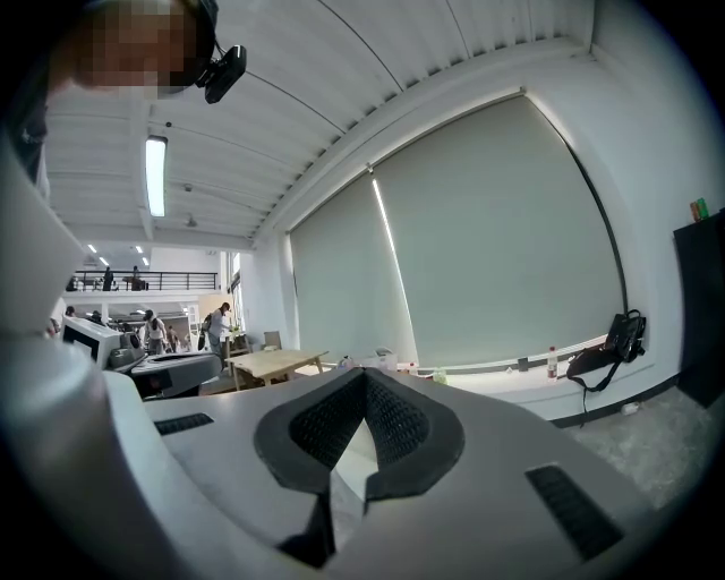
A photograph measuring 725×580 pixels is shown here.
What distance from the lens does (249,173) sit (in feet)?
5.36

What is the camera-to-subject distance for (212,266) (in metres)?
5.32

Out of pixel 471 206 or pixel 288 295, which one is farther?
pixel 288 295

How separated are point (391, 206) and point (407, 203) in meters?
0.16

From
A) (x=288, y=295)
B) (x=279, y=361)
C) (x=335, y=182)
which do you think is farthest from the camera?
(x=288, y=295)

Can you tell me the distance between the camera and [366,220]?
1.71 metres

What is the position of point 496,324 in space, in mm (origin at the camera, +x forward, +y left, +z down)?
(1016, -927, 286)

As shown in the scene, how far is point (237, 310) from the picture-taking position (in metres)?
4.53

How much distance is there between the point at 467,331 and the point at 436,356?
325 millimetres

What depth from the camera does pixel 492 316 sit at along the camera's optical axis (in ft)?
3.40

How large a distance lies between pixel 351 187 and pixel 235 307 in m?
5.00

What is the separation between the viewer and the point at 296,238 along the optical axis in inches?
98.66

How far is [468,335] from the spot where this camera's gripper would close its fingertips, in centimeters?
133.4

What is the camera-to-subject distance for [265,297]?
9.243ft

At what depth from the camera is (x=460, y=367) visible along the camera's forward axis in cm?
116.1

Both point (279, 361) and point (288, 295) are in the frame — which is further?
point (288, 295)

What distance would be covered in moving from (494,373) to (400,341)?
2.758 ft

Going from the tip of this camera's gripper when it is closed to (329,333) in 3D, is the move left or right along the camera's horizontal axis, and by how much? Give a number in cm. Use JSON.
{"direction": "left", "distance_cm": 43.8}

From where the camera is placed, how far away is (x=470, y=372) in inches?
46.36

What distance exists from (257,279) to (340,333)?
222.2 centimetres

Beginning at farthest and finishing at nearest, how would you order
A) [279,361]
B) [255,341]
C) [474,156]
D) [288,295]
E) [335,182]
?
[255,341], [288,295], [335,182], [279,361], [474,156]

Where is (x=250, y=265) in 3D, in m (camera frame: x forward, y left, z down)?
(3.352, 2.474, -0.396)

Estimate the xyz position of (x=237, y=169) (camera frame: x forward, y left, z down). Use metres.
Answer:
(1.489, 1.456, -1.314)

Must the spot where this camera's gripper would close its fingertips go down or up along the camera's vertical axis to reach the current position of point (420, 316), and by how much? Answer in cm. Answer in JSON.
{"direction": "down", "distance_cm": 21.7}

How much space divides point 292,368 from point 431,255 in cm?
153.5

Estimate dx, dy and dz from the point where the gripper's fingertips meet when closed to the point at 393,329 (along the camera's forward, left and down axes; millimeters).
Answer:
(1466, -283, 373)
